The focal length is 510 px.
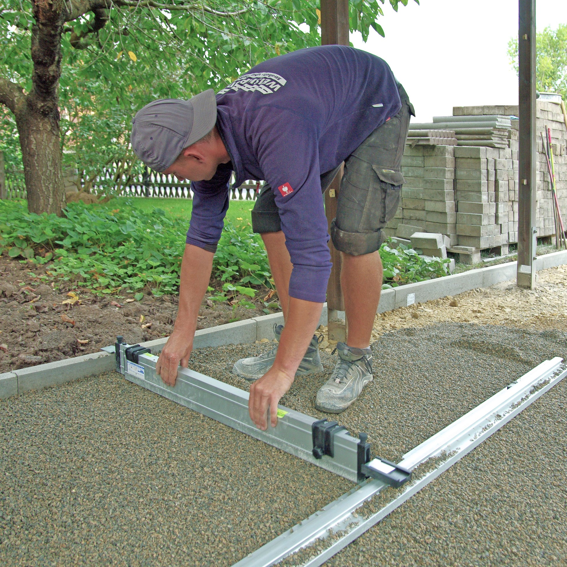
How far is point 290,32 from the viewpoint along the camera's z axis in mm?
5094

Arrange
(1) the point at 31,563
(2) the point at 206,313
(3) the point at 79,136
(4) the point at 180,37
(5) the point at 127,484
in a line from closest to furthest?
1. (1) the point at 31,563
2. (5) the point at 127,484
3. (2) the point at 206,313
4. (4) the point at 180,37
5. (3) the point at 79,136

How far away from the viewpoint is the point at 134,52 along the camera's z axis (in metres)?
6.15

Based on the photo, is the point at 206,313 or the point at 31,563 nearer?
the point at 31,563

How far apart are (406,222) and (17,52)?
16.6ft

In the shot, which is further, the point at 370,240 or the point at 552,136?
the point at 552,136

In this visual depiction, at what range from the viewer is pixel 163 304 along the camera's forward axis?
144 inches

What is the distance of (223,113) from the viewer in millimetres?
1769

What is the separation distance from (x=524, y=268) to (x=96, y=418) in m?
4.34

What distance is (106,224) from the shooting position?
4.82 m

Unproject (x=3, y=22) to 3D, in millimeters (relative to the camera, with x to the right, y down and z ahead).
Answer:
(-3046, -2831, 5488)

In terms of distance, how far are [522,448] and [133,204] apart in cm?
652

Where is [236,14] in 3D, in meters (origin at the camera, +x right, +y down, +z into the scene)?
(-0.48, -2.76, 5.18)

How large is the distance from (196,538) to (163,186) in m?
16.6

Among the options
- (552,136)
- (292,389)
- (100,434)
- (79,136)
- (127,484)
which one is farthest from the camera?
(79,136)

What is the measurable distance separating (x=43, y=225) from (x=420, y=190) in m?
4.25

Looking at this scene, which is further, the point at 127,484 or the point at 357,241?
the point at 357,241

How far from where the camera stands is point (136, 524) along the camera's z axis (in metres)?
1.49

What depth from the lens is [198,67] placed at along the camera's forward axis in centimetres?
580

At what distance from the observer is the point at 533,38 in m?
4.64

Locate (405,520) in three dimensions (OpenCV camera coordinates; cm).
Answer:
(36, 70, 149)

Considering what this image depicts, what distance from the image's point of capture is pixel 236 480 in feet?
5.59

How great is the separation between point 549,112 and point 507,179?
1.75 metres
